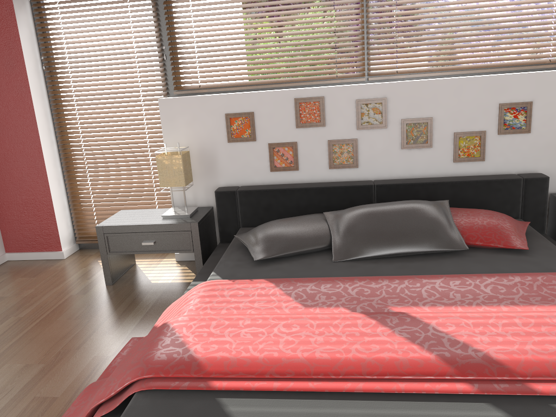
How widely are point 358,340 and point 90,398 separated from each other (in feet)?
3.73

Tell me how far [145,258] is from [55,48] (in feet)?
5.66

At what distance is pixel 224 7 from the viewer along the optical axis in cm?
340

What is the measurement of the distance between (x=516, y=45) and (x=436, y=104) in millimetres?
725

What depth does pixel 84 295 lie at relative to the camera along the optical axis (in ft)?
10.3

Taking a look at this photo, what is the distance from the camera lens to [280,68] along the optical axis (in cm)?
353

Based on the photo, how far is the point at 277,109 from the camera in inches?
129

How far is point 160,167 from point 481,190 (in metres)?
2.08

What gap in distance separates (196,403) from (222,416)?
11cm

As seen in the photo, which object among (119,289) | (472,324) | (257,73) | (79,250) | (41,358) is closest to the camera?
(472,324)

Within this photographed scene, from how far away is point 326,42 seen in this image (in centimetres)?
337

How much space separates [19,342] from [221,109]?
1.87 metres

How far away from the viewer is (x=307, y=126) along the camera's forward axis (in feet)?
10.7

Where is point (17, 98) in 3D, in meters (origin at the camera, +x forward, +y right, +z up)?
(3.58, -1.94, 0.82)

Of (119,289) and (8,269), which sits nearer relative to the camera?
(119,289)

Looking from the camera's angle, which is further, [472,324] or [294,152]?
[294,152]

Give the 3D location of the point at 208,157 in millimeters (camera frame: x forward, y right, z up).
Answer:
(3419, -492, 364)

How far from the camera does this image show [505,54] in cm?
326

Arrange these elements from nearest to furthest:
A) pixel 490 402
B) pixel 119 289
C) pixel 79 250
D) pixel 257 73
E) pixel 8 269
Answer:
pixel 490 402
pixel 119 289
pixel 257 73
pixel 8 269
pixel 79 250

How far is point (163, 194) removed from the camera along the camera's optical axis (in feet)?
12.6

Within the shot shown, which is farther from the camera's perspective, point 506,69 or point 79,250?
point 79,250

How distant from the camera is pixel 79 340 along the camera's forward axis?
2.58 m

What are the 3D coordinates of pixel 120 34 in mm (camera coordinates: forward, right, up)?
(3524, -1150, 1274)
